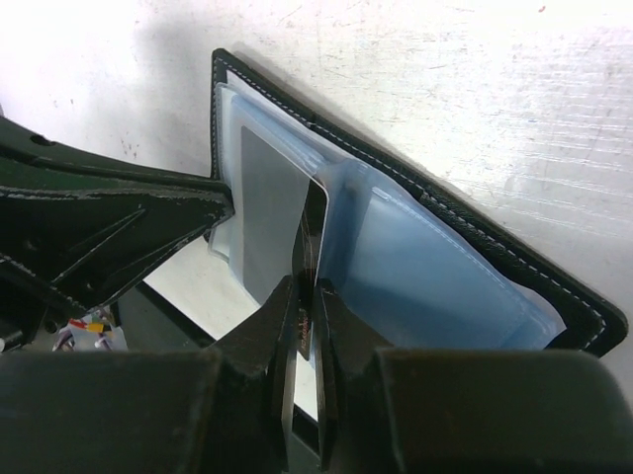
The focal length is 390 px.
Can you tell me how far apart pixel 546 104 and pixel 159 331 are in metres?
0.338

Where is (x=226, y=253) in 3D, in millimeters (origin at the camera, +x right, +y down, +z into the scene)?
(-46, 9, 204)

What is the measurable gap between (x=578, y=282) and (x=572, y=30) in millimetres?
56

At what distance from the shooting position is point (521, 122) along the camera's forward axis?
0.296 ft

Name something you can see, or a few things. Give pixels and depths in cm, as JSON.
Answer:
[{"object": "grey card", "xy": [272, 218], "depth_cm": 15.6}, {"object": "black card", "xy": [315, 227], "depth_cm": 12.9}]

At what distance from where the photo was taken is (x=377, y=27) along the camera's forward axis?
0.108 metres

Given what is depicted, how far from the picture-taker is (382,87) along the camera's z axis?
0.370 feet

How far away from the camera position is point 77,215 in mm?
156

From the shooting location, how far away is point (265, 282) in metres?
0.177

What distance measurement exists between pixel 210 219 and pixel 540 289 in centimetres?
13.2

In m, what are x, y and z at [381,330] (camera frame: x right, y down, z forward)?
(0.023, 0.033, 0.134)

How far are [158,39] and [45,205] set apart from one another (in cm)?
10.0

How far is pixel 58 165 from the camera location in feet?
0.504

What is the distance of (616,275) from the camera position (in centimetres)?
8.6

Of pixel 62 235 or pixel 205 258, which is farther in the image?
pixel 205 258

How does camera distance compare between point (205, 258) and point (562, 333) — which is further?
point (205, 258)

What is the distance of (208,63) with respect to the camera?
170 millimetres

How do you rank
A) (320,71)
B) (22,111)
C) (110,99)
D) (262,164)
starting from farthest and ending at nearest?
(22,111) > (110,99) > (262,164) > (320,71)
